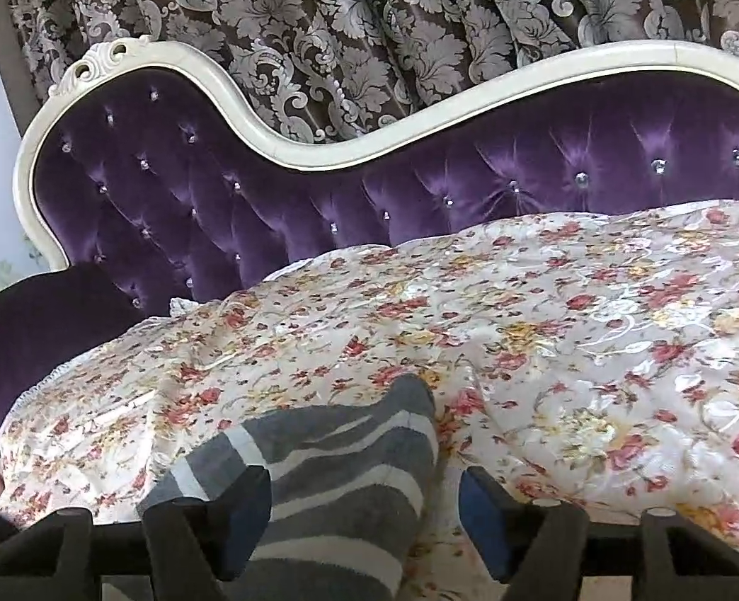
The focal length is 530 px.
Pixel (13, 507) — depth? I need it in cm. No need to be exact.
42 cm
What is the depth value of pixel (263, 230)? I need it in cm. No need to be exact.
86 cm
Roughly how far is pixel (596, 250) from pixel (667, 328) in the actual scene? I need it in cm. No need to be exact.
19 cm
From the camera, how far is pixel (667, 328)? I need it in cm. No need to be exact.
32 cm
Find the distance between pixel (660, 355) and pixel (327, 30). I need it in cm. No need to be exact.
71 cm
